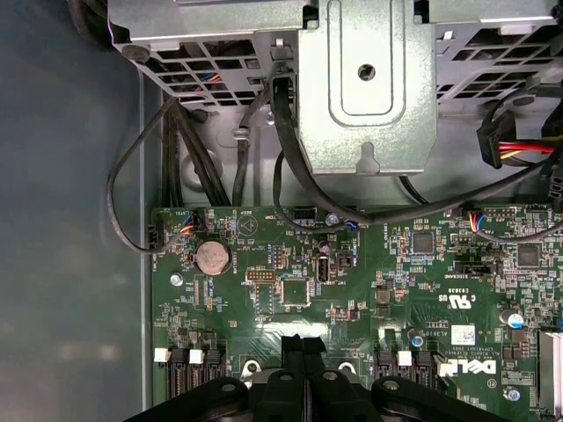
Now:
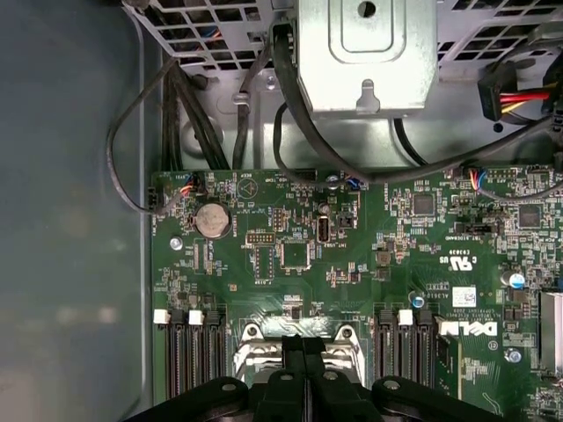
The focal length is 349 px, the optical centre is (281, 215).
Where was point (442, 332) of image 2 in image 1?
[441, 374]
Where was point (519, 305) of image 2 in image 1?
[518, 344]
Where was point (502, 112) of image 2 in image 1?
[501, 158]
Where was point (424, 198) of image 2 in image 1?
[423, 236]
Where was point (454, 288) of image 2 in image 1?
[453, 326]
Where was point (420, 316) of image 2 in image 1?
[419, 356]
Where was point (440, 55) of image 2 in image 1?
[439, 95]
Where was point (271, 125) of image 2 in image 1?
[271, 162]
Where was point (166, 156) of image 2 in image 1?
[166, 190]
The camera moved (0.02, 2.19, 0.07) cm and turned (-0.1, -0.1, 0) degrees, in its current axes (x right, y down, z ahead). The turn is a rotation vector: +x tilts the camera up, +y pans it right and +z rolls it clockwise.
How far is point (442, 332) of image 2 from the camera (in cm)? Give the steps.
Same point in image 1: (441, 374)
Lens distortion: small
Without the rotation = (441, 374) rotated by (0.1, 0.1, 0) degrees = (442, 373)
Disparity in y = 373 − 332 = 41 px
Pixels from centre = 373 − 215 = 158 px
Depth = (focal length × move down − pixels from centre × move ahead) / disparity = (349 × 2.19 − 158 × 0.07) / 41 = (764.31 − 11.06) / 41 = 753.25 / 41 = 18.4 cm
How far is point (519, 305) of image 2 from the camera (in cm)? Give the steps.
Same point in image 1: (518, 344)
Lens distortion: small
Without the rotation = (518, 344) rotated by (0.1, 0.1, 0) degrees = (519, 343)
Disparity in y = 343 − 305 = 38 px
Pixels from centre = 343 − 215 = 128 px
Depth = (focal length × move down − pixels from centre × move ahead) / disparity = (349 × 2.19 − 128 × 0.07) / 38 = (764.31 − 8.96) / 38 = 755.35 / 38 = 19.9 cm
